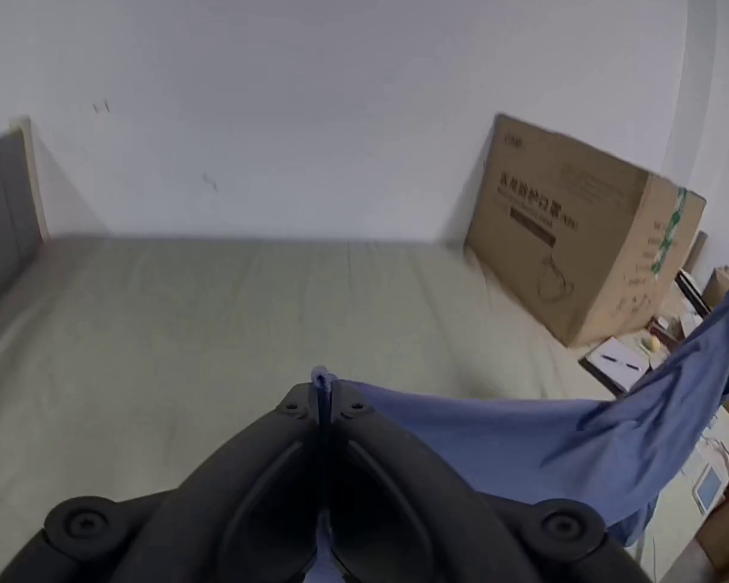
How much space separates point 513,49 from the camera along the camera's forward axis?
35.29 inches

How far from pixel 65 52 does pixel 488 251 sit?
4.877 feet

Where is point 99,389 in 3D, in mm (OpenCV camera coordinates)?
(-450, 191, 465)

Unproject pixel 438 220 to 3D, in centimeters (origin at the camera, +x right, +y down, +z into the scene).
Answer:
(27.2, -25.1, 121.0)

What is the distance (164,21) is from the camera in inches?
22.73

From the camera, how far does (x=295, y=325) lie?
28.76 inches

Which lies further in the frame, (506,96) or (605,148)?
(605,148)

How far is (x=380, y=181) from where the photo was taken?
1054 mm

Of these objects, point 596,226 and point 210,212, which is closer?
point 596,226

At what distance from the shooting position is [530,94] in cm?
101.6

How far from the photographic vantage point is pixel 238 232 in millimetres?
1006

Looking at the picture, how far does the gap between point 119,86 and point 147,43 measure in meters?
0.144

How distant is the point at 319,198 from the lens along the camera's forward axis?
102.5 centimetres

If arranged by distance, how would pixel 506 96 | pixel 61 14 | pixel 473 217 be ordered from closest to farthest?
pixel 61 14 → pixel 506 96 → pixel 473 217

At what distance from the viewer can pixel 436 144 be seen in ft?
3.388

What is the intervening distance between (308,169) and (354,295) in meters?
0.408

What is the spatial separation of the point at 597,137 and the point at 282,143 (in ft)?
4.518

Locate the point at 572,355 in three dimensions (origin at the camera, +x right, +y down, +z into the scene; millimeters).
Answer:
(554, 186, 809)

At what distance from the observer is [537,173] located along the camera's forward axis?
91.1 cm

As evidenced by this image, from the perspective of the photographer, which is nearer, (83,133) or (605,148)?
(83,133)

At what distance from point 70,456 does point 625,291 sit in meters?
1.239

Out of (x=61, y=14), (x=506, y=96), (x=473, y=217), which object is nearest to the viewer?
(x=61, y=14)

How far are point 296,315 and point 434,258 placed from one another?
557mm
